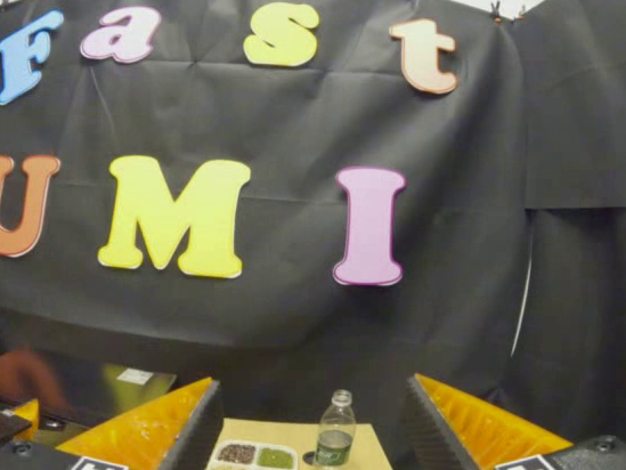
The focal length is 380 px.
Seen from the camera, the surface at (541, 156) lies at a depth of 81.4 cm.
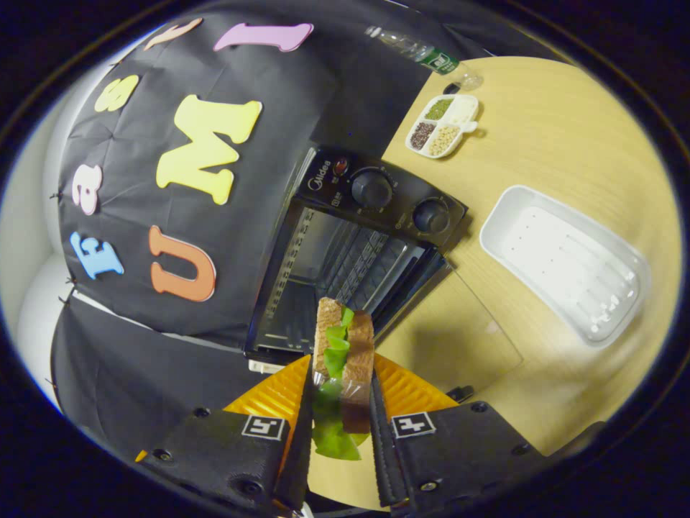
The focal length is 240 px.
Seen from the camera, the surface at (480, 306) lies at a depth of 20.6 cm.
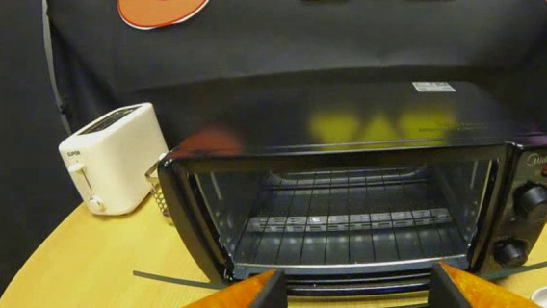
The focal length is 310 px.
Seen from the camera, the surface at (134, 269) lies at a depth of 38.2 cm.
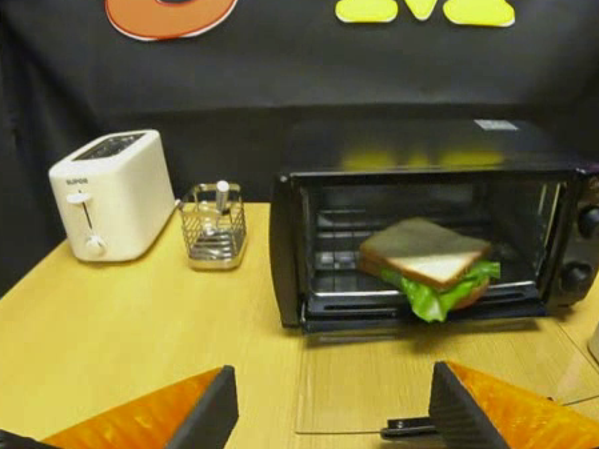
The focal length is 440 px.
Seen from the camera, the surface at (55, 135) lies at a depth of 79.6 cm.
